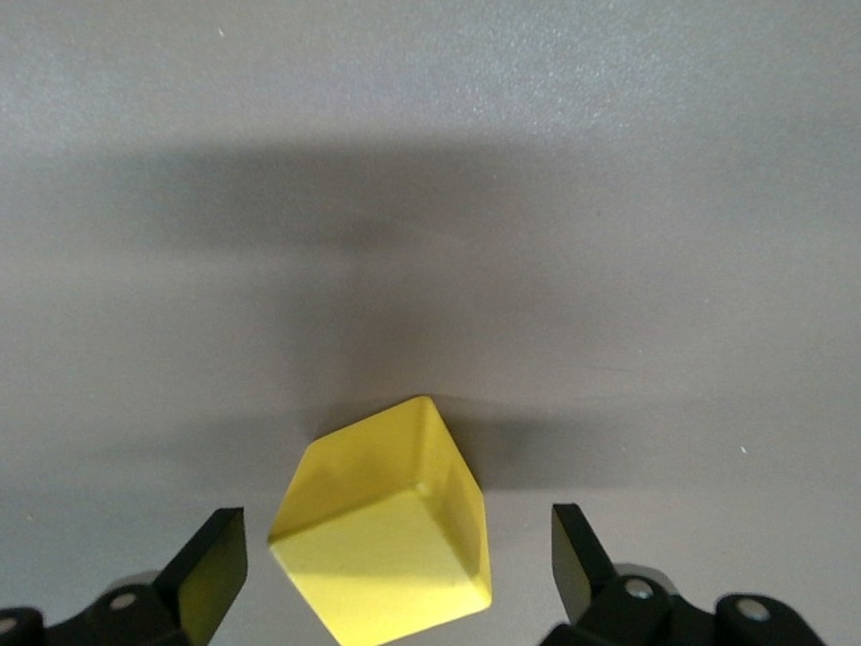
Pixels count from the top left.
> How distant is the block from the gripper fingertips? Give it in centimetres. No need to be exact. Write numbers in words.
Three centimetres.
